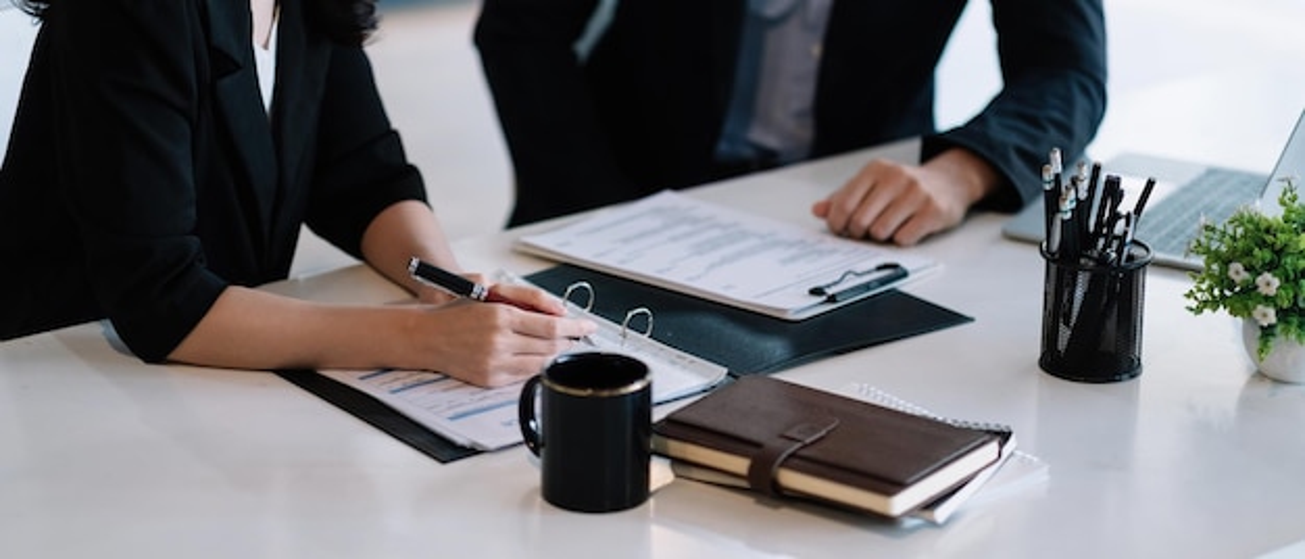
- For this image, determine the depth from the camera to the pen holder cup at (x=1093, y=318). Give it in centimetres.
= 178.5
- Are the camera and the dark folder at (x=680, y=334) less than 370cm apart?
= yes
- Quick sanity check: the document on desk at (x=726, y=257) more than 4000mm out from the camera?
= no
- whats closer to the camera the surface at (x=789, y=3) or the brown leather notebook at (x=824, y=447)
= brown leather notebook at (x=824, y=447)
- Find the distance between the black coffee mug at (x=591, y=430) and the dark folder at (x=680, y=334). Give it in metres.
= 0.297
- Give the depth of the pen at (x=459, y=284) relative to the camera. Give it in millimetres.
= 1802
